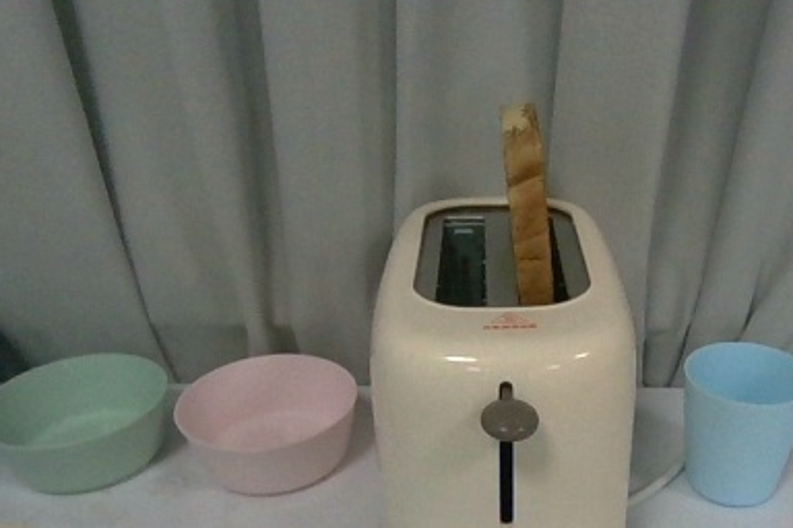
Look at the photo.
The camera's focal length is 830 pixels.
narrower than 8.9 inches, the pink bowl at column 265, row 419? Yes
